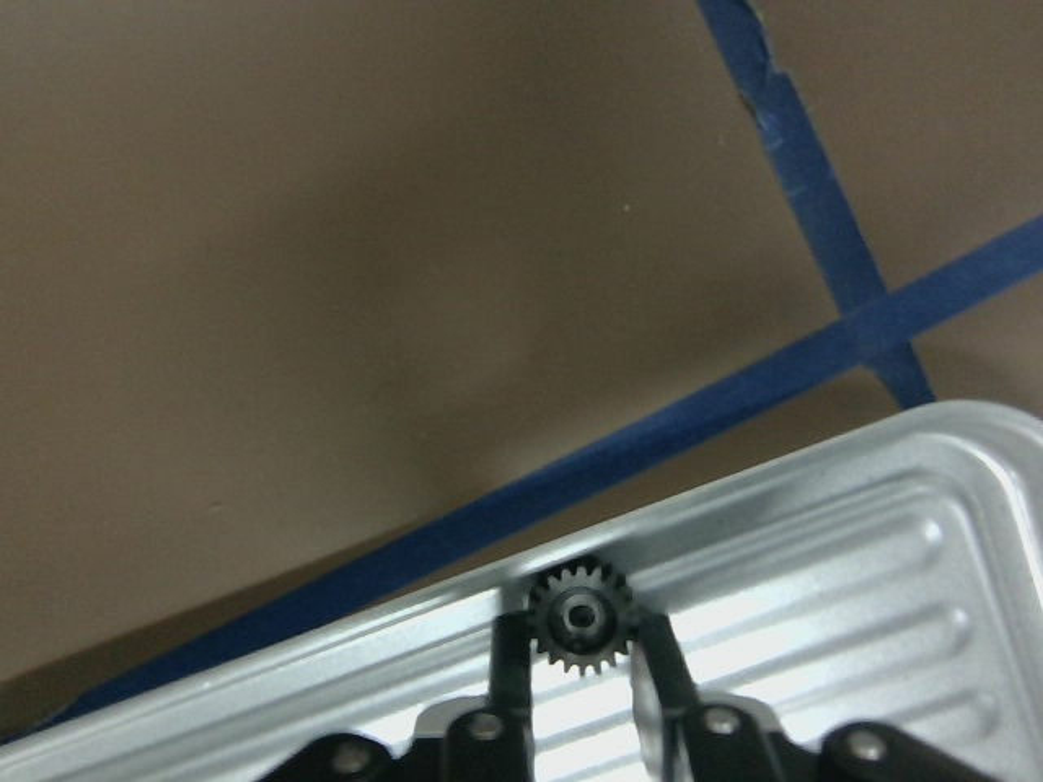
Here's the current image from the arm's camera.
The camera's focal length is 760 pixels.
A grasp on the small black bearing gear requires a jaw opening of about 0.019 metres.
The range from the camera to the small black bearing gear is 0.148 metres.
